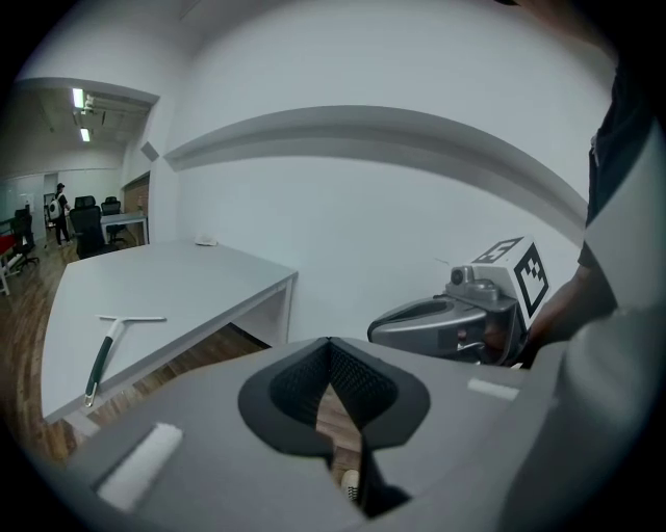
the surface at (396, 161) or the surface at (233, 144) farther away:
the surface at (233, 144)
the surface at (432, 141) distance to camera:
51.0 cm
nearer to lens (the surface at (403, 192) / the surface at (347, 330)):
the surface at (403, 192)
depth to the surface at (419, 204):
60.5 cm
